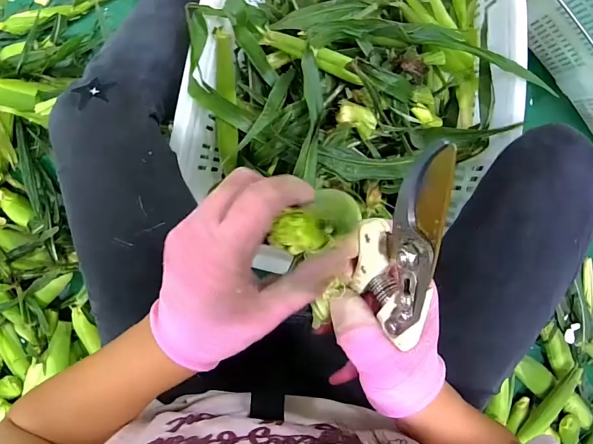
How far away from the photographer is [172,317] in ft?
0.814

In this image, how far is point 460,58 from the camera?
50.3 centimetres

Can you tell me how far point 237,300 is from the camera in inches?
9.02

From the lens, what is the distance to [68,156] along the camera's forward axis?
0.374 meters

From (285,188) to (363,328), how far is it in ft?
0.298

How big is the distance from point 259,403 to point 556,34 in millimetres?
782

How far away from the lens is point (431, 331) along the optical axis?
9.30 inches

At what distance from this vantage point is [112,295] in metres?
0.401

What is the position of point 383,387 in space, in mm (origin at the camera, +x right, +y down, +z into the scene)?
(57, 99, 228)

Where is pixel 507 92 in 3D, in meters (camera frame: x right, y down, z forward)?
(0.291, -0.156, 0.467)

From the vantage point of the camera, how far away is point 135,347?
0.913ft

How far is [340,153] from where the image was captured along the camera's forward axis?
1.687 feet

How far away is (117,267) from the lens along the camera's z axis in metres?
0.391

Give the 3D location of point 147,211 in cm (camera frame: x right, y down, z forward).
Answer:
(-15.1, -1.0, 39.4)
